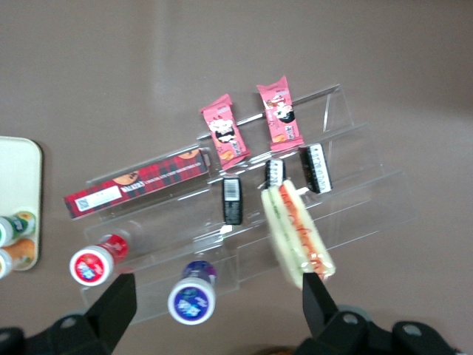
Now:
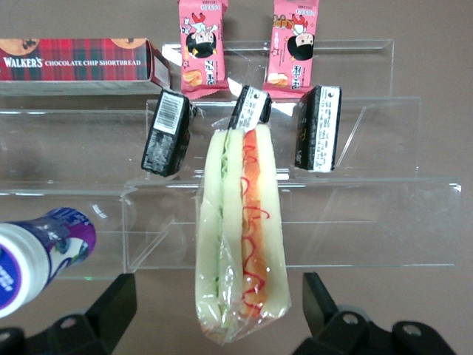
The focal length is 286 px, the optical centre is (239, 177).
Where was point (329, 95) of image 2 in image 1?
[316, 149]
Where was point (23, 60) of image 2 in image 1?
[132, 185]
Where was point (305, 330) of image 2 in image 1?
[350, 287]
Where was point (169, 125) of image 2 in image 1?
[234, 196]
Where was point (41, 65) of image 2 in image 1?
[143, 185]
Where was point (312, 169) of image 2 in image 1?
[320, 192]
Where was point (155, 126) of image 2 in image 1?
[226, 199]
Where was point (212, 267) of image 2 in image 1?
[295, 264]
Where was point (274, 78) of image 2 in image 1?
[276, 138]
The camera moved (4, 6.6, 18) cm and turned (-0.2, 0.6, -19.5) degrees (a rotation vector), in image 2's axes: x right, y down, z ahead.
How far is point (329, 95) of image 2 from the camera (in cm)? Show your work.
In image 1: (316, 149)
Lens distortion: small
Without the rotation = (316, 149) rotated by (0.2, -0.6, 19.5) degrees = (318, 175)
Parallax in y = 175 − 95 = 80 px
Pixels from centre = 175 − 177 = -2 px
Depth = (focal length × move down − pixels from centre × move ahead) ÷ parallax = (286 × 6.6 − (-2) × 18) ÷ 80 = (1887.6 − (-36)) ÷ 80 = 1923.6 ÷ 80 = 24.0 cm
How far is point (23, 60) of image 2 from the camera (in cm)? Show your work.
In image 1: (132, 185)
Lens distortion: small
Without the rotation = (132, 185) rotated by (0.2, -0.6, 19.5) degrees = (132, 147)
Parallax in x = 132 − 23 = 109 px
Pixels from centre = 132 − 239 = -107 px
Depth = (focal length × move right − pixels from centre × move ahead) ÷ parallax = (286 × 4 − (-107) × 18) ÷ 109 = (1144 − (-1926)) ÷ 109 = 3070 ÷ 109 = 28.2 cm
